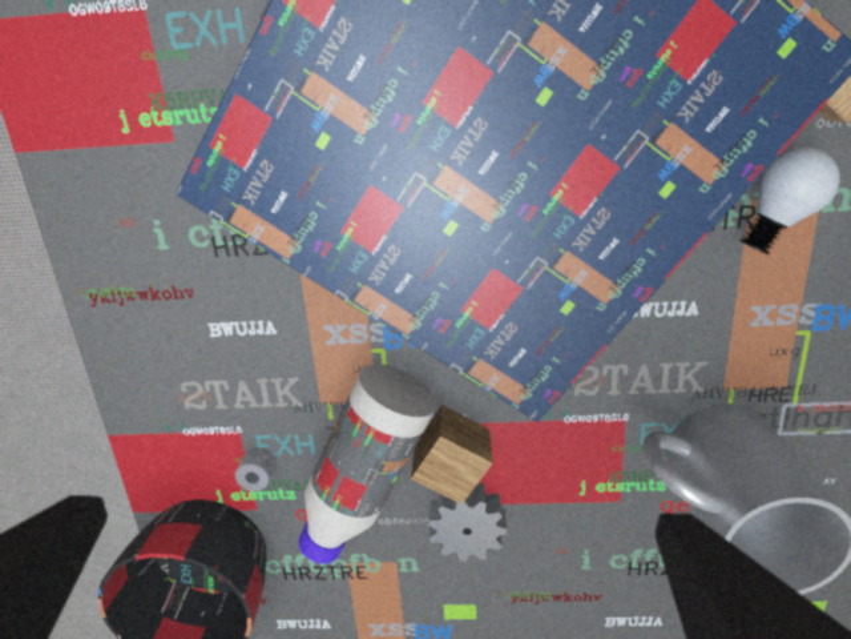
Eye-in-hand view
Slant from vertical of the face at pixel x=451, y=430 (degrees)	0 deg
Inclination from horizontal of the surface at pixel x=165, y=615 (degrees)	83 deg
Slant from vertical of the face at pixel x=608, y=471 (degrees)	90 deg
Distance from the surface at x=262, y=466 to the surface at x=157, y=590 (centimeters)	14cm
